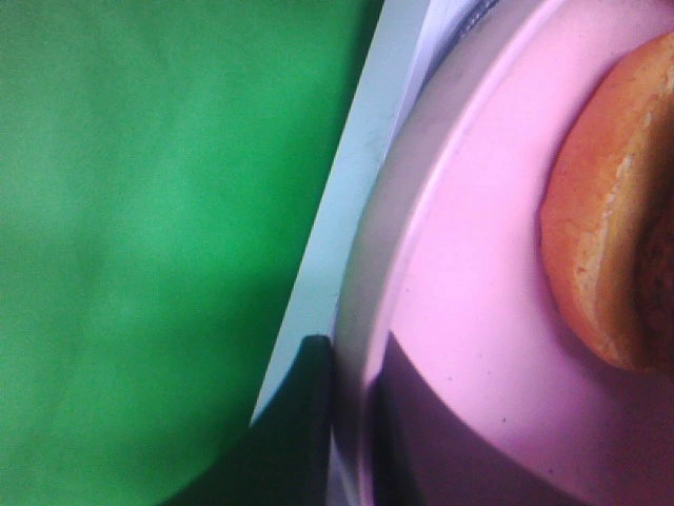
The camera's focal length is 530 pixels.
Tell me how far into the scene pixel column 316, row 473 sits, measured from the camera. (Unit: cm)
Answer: about 6.7 cm
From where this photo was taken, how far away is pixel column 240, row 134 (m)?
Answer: about 0.195 m
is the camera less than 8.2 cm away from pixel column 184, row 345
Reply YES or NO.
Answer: NO
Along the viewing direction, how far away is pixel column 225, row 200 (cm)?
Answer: about 19.7 cm
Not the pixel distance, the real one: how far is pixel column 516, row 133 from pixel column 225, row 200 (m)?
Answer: about 0.107 m
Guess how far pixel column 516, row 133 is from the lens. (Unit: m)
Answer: about 0.138 m
